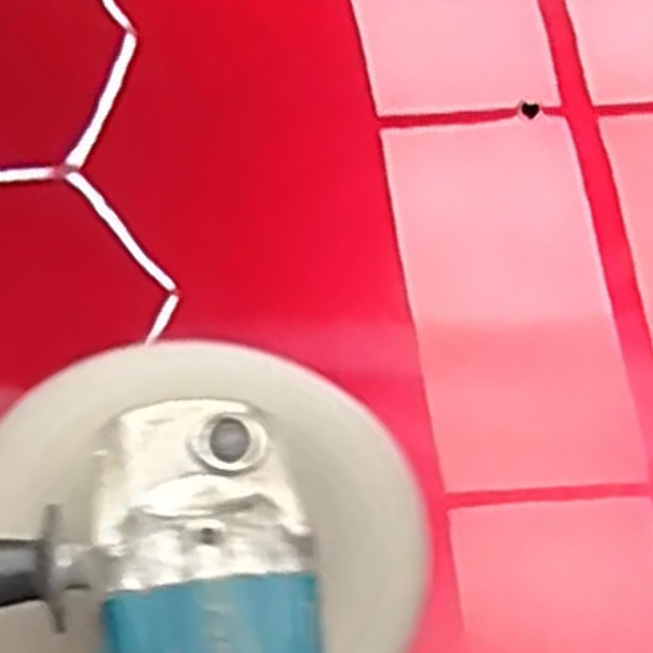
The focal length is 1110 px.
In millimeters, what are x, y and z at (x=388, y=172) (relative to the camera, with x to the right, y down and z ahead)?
(120, -296, 2234)

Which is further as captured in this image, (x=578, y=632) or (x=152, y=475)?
(x=578, y=632)

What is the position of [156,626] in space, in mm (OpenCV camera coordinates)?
(-62, 109, 388)

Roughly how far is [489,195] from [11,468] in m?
1.719

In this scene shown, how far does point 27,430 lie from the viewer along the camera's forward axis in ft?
1.802

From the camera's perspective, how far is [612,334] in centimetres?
61.1

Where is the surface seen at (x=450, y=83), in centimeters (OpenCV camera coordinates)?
(23.6, -46.0, 222.4)

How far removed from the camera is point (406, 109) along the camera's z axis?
225.8cm

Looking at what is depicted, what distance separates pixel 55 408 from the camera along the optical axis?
556mm

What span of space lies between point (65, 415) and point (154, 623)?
188 mm

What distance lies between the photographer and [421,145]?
86.81 inches

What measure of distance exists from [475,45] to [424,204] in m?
0.306

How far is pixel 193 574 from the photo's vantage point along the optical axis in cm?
39.6

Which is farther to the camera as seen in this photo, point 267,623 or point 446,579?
point 446,579

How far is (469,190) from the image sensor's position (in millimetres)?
2172

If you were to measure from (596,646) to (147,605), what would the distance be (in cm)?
23.3

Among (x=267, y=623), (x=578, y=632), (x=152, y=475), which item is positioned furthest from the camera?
(x=578, y=632)

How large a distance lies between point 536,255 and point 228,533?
5.899ft

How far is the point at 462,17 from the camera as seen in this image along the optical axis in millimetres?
2174

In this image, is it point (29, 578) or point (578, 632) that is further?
point (578, 632)

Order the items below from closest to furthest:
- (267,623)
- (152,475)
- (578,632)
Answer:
(267,623) → (152,475) → (578,632)

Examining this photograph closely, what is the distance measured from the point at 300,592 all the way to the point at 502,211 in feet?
5.939

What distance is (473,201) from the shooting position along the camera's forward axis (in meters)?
2.169
